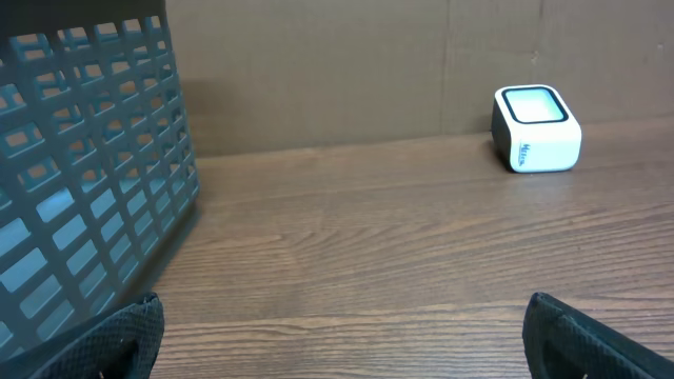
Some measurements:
Q1. Are my fingertips within 100 centimetres of the scanner? Write 1 for yes and 0 for no.
A1. 1

